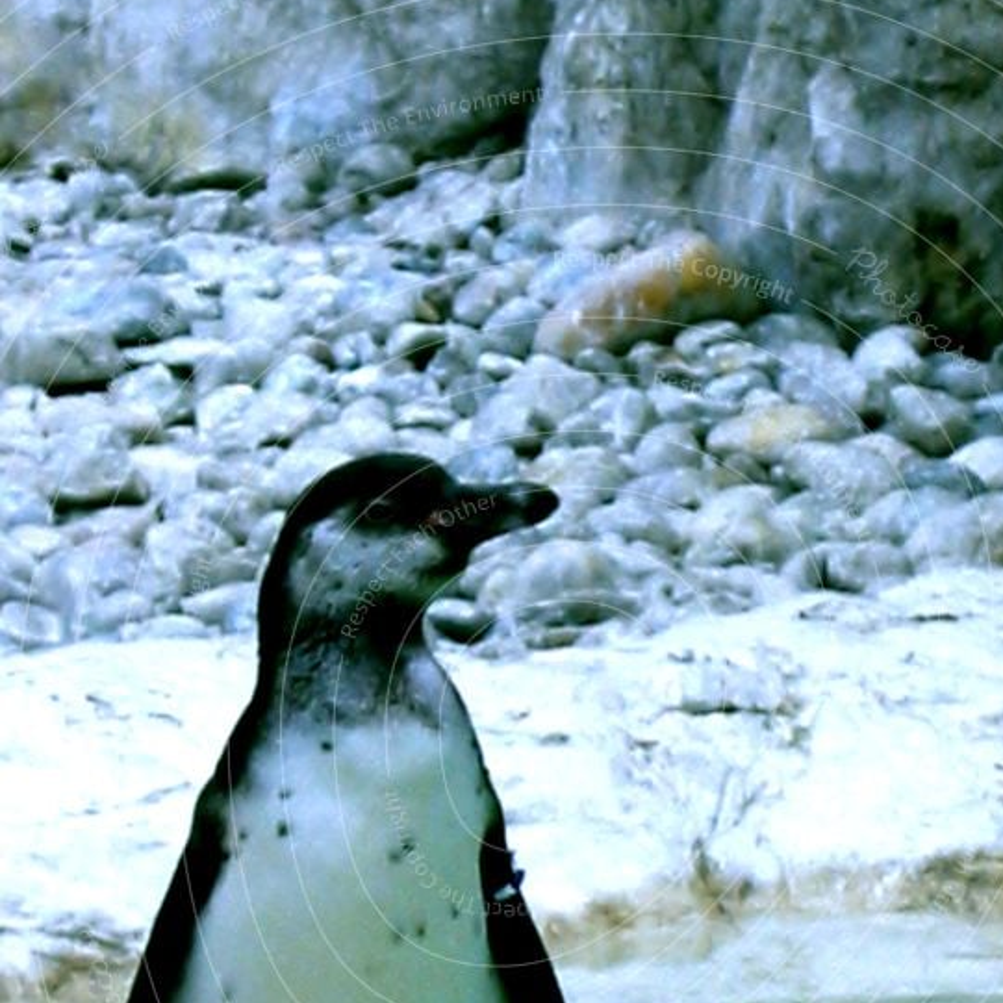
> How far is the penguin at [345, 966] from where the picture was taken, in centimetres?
Approximately 262.0 cm.
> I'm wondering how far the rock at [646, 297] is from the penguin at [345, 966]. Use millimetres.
Approximately 1615 mm.
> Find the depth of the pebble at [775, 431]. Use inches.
Approximately 157.2 in.
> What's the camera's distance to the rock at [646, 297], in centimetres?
Approximately 410.3 cm.
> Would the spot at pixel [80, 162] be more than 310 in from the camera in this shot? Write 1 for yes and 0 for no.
0
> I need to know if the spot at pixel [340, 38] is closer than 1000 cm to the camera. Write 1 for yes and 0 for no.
1
